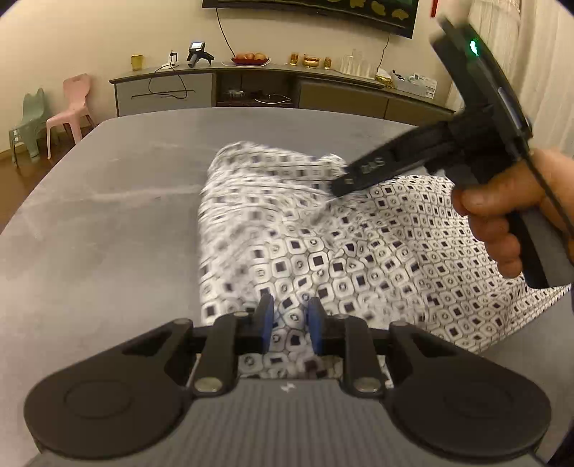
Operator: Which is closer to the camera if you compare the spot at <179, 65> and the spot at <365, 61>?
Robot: spot at <179, 65>
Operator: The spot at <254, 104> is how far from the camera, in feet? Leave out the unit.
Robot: 4.7
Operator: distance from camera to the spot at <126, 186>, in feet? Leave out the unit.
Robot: 0.9
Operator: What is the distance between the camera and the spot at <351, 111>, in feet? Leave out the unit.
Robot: 4.9
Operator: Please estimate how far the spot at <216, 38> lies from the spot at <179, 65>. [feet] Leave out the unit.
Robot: 1.1
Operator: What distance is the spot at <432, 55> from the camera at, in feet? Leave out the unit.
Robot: 4.8
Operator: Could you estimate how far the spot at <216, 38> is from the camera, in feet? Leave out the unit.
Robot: 4.3
